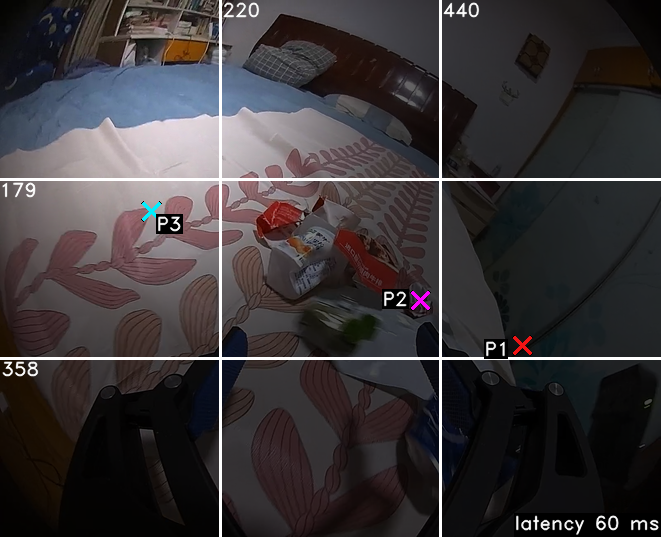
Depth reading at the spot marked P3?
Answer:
~22.4 cm
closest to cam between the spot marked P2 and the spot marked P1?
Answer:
the spot marked P2
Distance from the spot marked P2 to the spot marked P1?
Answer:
~103.8 cm
